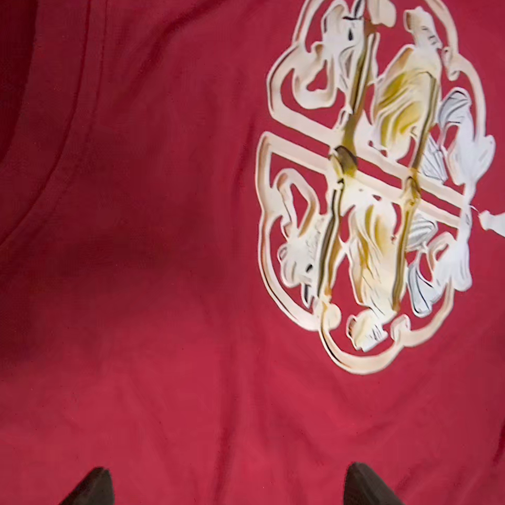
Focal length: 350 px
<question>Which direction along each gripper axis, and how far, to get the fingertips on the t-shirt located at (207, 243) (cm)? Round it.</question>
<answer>Left: 1 cm, up: 4 cm, forward: 8 cm</answer>
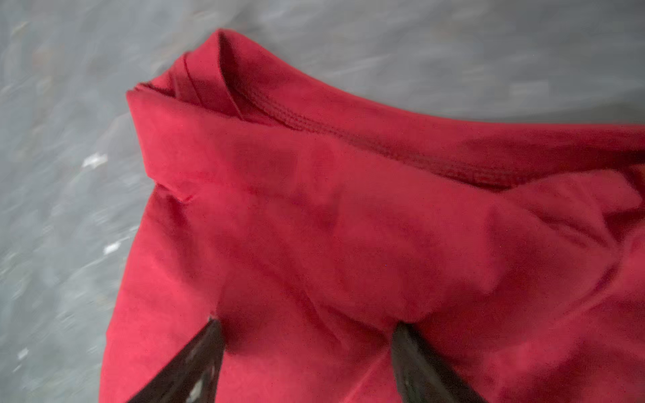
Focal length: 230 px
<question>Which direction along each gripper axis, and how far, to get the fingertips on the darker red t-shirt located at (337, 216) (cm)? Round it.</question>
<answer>Right: 1 cm, up: 4 cm, forward: 2 cm</answer>
